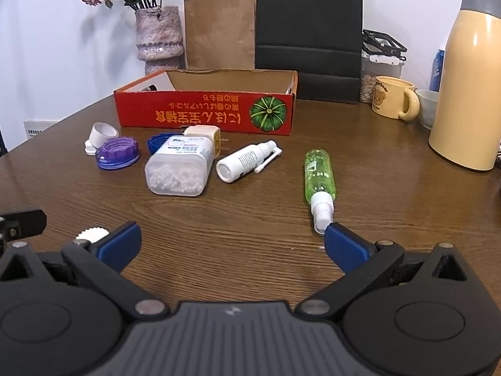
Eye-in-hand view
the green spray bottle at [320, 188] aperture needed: 3 centimeters
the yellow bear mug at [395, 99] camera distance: 52 centimeters
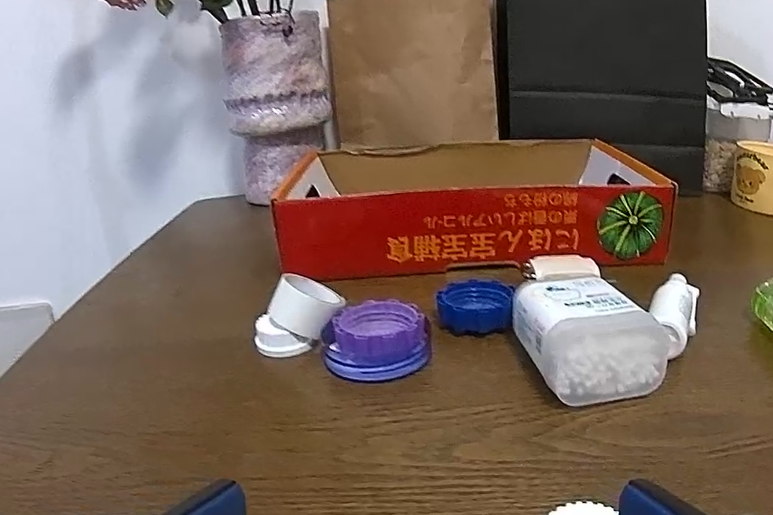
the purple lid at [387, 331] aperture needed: 6 centimeters
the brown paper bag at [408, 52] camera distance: 66 centimeters
